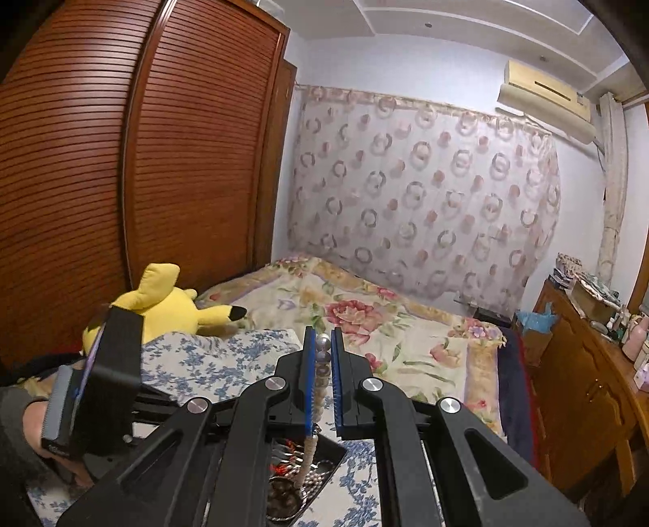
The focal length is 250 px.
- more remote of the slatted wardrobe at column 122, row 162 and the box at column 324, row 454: The slatted wardrobe
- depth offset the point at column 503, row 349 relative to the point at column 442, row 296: -38 in
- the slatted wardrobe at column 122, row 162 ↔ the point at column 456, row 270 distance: 84 in
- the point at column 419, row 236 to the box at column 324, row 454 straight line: 73 in
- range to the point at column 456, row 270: 71 in
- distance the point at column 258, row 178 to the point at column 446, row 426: 52 in
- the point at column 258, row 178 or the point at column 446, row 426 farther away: The point at column 258, row 178
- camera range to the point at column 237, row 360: 26 in
